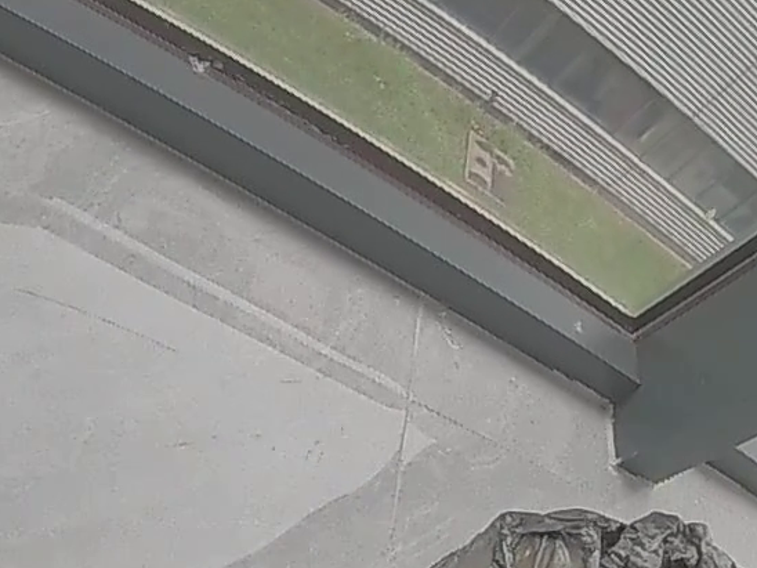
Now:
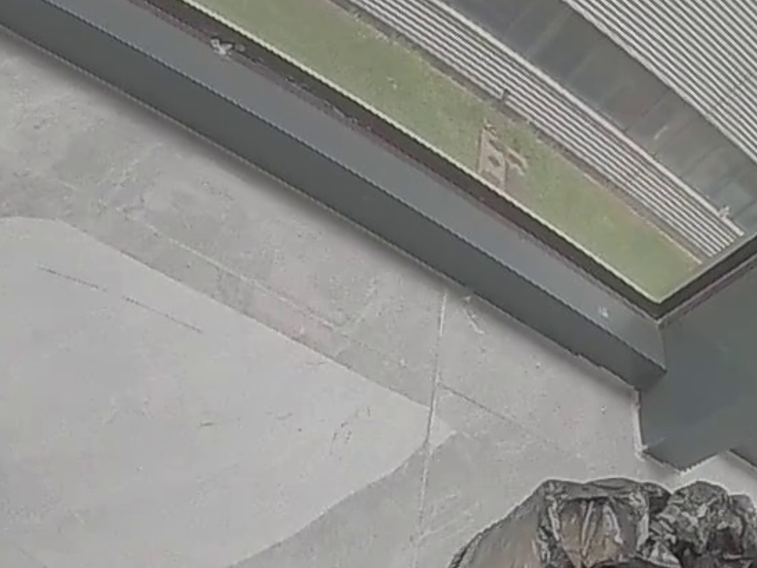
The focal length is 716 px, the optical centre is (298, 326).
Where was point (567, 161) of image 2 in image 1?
[544, 177]
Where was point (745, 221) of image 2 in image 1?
[733, 224]
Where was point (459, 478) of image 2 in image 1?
[432, 494]
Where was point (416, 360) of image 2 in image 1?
[391, 376]
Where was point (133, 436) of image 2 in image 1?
[109, 455]
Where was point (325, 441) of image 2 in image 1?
[299, 459]
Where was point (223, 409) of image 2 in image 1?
[198, 428]
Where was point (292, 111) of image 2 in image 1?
[270, 128]
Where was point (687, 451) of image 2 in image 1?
[662, 464]
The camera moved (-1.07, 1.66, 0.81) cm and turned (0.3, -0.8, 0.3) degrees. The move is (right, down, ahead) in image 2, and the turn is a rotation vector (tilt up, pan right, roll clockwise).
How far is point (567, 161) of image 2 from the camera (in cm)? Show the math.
Match in image 1: (544, 177)
Lens distortion: too large to triangulate
Depth by eye ≈ 65.4 cm
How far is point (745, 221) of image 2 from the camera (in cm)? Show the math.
Match in image 1: (733, 224)
Lens distortion: too large to triangulate
Depth by eye ≈ 65.0 cm
